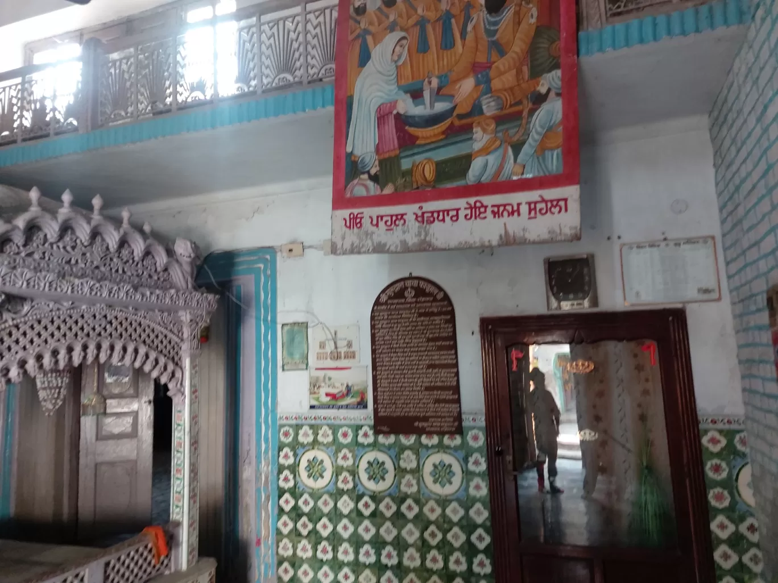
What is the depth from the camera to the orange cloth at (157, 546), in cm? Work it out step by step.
Opposite edges: (146, 526), (162, 559)
True span across the view ≈ 19.6 cm
Span in pixels = √((162 - 146)² + (559 - 526)²) = 37 px
Focal length ≈ 510 px
Distance = focal length · true span / span in pixels = 510 · 19.6 / 37 = 270.2 cm
